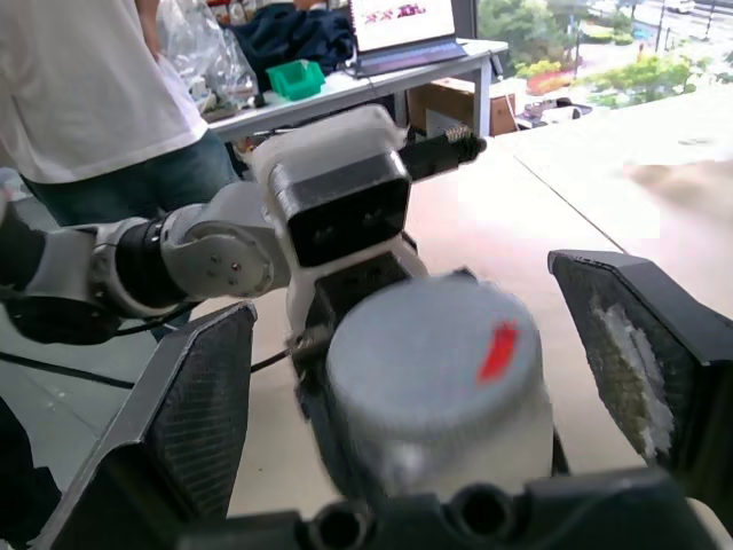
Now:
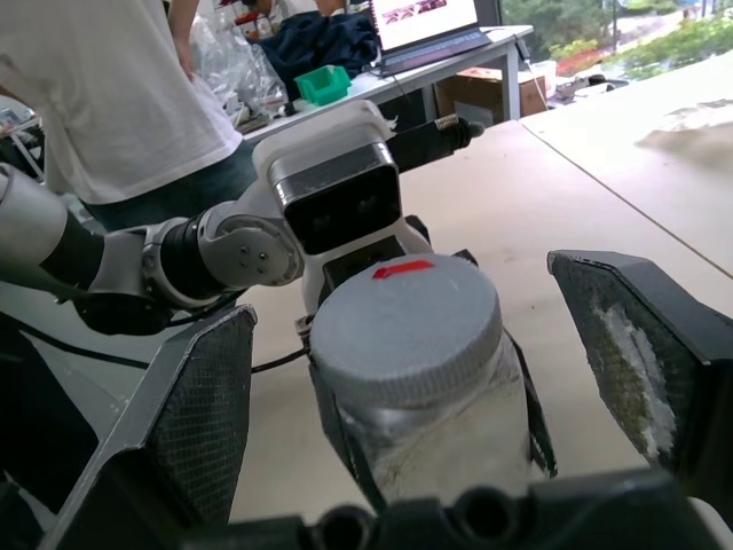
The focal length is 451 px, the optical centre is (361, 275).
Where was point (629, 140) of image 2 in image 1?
[603, 169]
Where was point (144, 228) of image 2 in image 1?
[96, 226]
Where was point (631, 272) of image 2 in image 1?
on the gripper
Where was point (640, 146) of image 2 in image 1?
[615, 176]
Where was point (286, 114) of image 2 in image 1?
[255, 105]
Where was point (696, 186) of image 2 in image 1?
[668, 221]
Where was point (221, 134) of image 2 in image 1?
[187, 120]
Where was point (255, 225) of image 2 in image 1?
[229, 232]
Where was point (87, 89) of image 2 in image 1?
[39, 57]
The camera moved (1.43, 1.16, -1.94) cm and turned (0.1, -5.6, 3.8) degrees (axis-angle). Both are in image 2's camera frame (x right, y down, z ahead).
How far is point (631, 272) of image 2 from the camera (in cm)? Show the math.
In image 1: it moves with the camera, so can't triangulate
Depth: about 7.5 cm
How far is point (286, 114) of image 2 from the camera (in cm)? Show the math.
In image 1: (255, 105)
Lens distortion: small
Corrected for the turn = (255, 105) rotated by (-0.1, 5.6, -3.8) degrees = (290, 115)
Disparity in x = 290 - 286 = 4 px, too small to triangulate
Depth: about 139.5 cm
